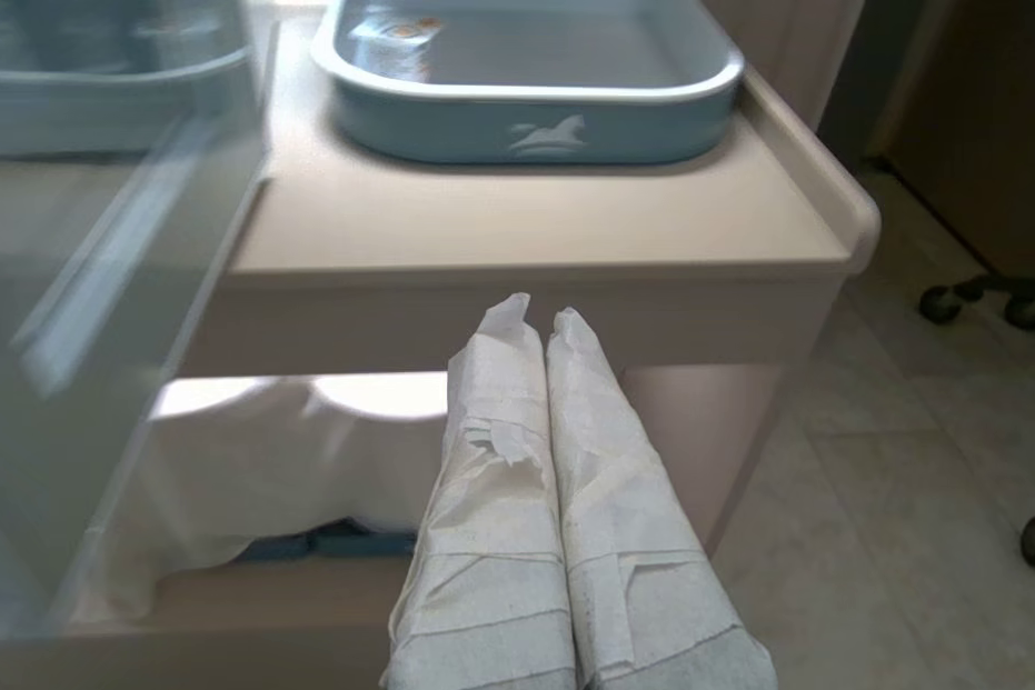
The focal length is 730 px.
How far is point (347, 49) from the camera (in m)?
0.585
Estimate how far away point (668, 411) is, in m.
0.847
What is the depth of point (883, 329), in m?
1.806
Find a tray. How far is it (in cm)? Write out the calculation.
Position in the image: (513, 112)
Edge pixels: (335, 81), (739, 81)
Apparent span = 739 - 335 = 404 px
Real span ~ 31.3 cm
Distance from the camera = focal length * real span / apparent span = 730 * 31.3 / 404 = 56.6 cm
